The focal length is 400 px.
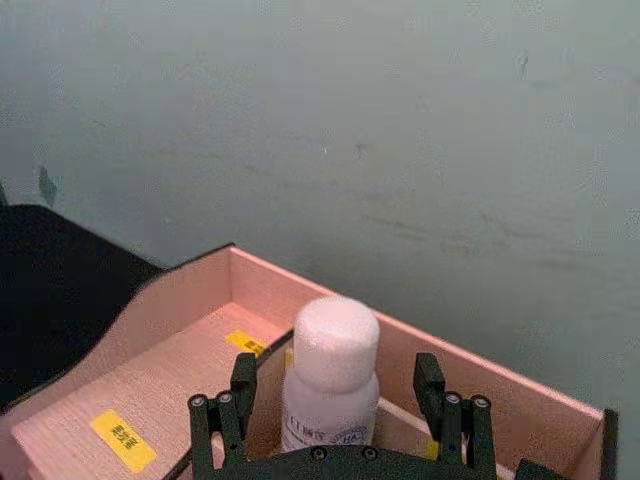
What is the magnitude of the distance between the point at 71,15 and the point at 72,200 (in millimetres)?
295

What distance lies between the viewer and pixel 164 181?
19.25 inches

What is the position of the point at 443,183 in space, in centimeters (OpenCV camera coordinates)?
(9.3, -4.2, 29.2)

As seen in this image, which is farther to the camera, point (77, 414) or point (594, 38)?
point (77, 414)

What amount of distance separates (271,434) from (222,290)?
0.13 m

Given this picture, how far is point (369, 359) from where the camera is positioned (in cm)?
15.7

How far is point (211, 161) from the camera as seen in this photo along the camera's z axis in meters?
0.43

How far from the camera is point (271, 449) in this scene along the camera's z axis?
0.847ft

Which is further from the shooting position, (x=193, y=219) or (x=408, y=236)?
(x=193, y=219)

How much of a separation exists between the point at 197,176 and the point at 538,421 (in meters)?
0.39

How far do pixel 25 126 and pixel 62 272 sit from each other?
0.30 m

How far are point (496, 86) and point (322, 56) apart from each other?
0.13 meters

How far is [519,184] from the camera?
0.26 metres

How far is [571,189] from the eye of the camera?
0.25m

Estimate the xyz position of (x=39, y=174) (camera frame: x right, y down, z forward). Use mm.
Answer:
(-493, -117, 692)

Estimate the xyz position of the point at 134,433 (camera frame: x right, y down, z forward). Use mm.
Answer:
(-107, 113, 229)

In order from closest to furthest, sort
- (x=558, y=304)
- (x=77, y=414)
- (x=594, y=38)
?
(x=594, y=38)
(x=77, y=414)
(x=558, y=304)

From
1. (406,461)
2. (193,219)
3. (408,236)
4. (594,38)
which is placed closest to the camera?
(406,461)

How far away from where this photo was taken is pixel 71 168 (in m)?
0.62

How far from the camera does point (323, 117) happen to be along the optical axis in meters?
0.33

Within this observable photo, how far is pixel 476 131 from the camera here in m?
0.27

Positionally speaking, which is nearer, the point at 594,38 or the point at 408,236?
the point at 594,38

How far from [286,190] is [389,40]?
161 millimetres
